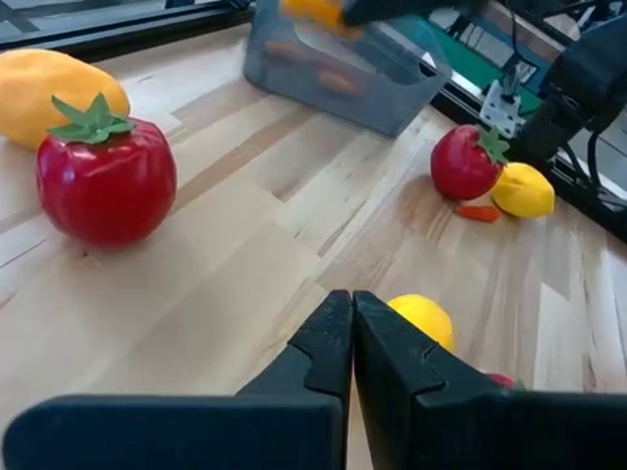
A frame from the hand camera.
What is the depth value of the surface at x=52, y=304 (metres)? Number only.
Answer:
0.20
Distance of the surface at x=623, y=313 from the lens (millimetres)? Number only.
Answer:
415
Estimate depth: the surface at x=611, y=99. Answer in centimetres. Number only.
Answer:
45
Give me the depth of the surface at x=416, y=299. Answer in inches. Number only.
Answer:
10
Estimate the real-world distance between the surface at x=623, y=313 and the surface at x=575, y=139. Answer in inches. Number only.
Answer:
8
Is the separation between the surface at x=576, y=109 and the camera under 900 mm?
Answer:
yep
